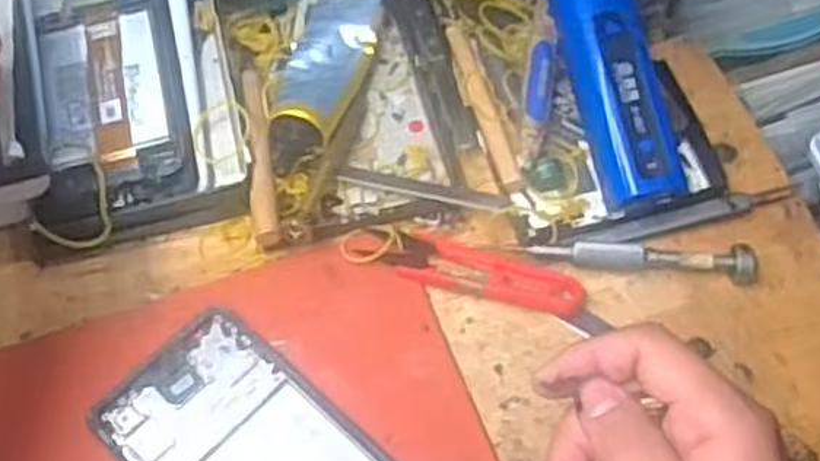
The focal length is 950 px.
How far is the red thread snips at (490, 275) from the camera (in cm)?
43.6
